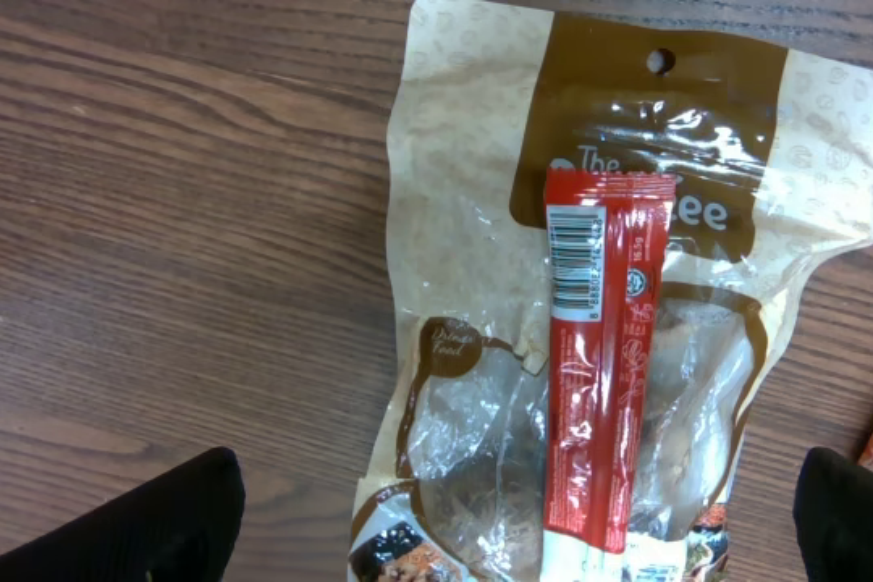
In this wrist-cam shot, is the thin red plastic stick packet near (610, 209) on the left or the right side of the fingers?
right
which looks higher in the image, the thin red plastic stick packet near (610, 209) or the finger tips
the thin red plastic stick packet near (610, 209)
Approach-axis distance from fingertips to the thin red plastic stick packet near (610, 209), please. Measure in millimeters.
roughly 64 mm
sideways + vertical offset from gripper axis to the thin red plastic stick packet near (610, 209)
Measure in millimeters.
27 mm right, 31 mm up
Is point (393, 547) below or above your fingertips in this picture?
below
